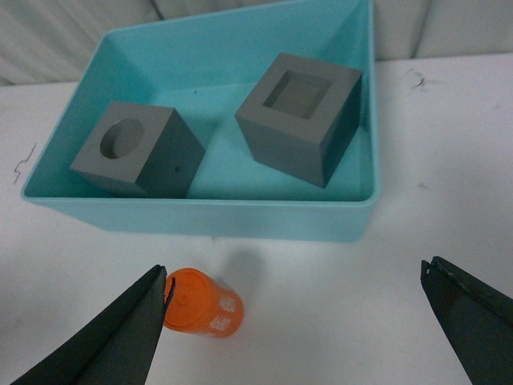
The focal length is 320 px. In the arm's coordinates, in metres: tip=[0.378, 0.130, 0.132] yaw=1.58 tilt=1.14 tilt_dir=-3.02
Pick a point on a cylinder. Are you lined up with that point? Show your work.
Cylinder: pixel (201, 303)
Going straight down, the gripper lands at: (324, 359)
Gap right in the picture ≈ -0.078 m
Gap up in the picture ≈ 0.027 m
Picture right, in the arm's axes = (cos(yaw), sin(yaw)) = (cos(1.58), sin(1.58)) = (-0.009, 1.000)
Picture up, in the arm's axes = (-sin(yaw), cos(yaw)) = (-1.000, -0.009)
Move = gap right · picture right + gap up · picture up = -0.078 · (-0.009, 1.000) + 0.027 · (-1.000, -0.009) = (-0.026, -0.078) m
Target = tip + move = (0.378, 0.130) + (-0.026, -0.078) = (0.352, 0.052) m
Length of the move = √((-0.026)² + (-0.078)²) = 0.082 m
Lined up (within 0.02 m)? 0.082 ≥ 0.02, so no
